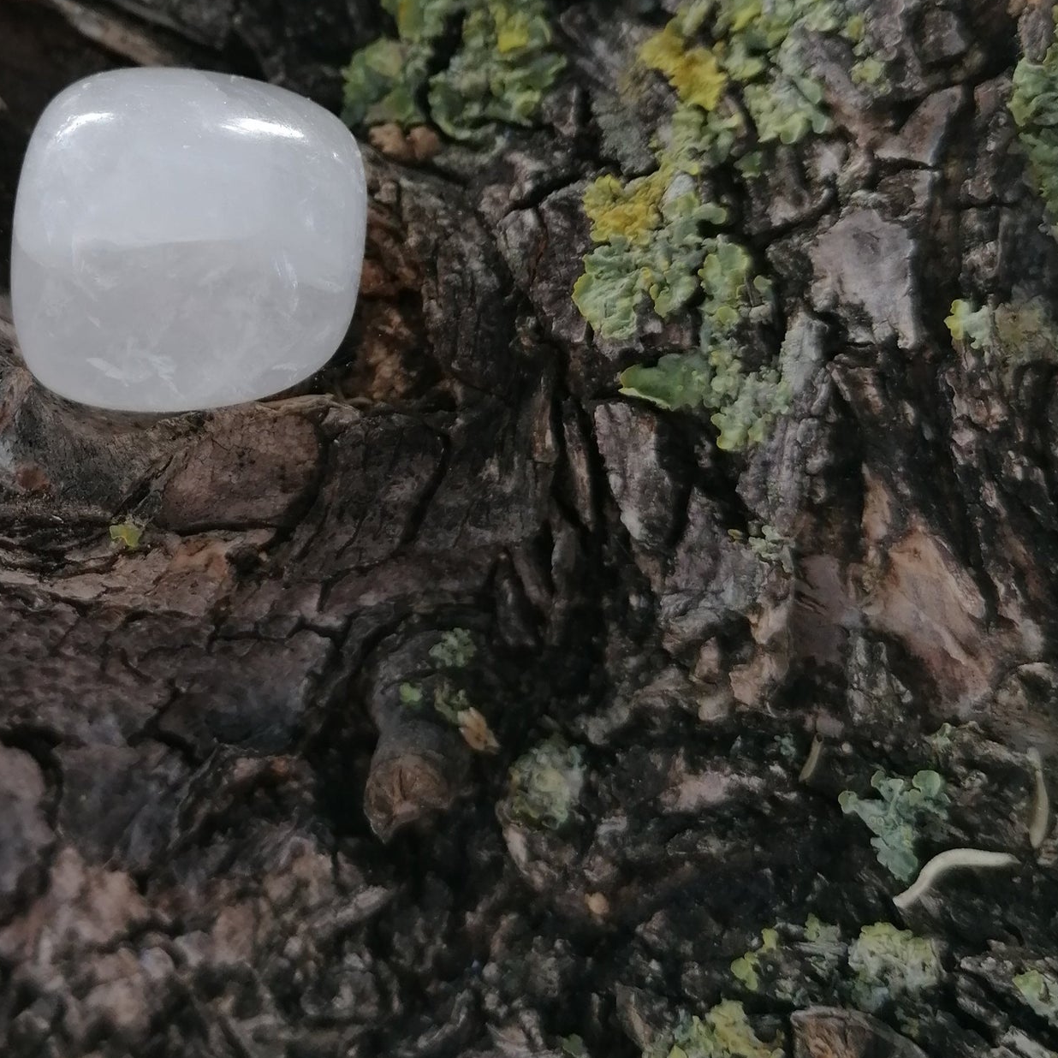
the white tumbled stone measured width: 2.2 cm
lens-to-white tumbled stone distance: 12.4 cm
